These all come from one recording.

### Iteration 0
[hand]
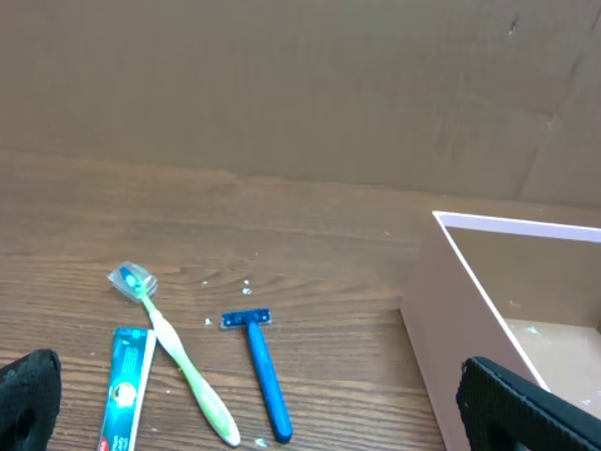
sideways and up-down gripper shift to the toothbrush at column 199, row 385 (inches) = 1.7 left and 5.7 down

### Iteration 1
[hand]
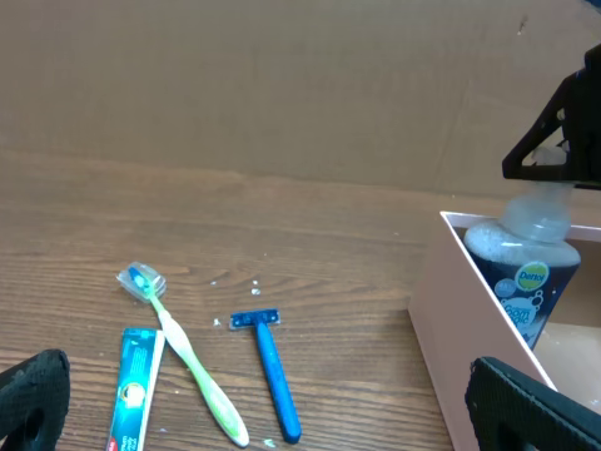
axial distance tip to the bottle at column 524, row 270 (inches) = 6.1
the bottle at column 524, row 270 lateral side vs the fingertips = right

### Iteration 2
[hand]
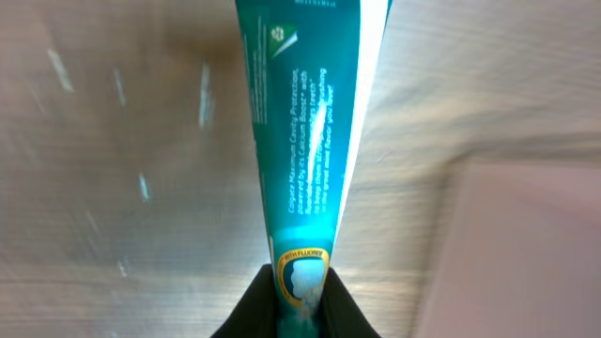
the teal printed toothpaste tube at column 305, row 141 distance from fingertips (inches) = 2.0
